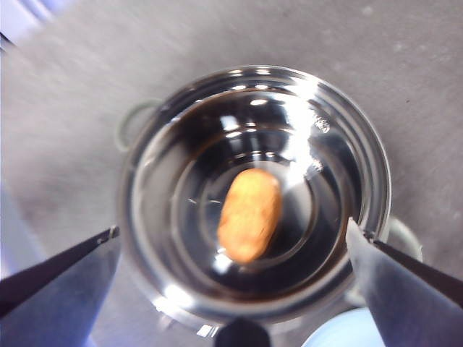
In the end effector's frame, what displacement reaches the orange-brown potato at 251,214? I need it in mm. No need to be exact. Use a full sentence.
The TCP reaches the orange-brown potato at 251,214 after a tool-frame translation of 14 mm right, 75 mm down and 155 mm forward.
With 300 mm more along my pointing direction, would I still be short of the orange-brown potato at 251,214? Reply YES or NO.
NO
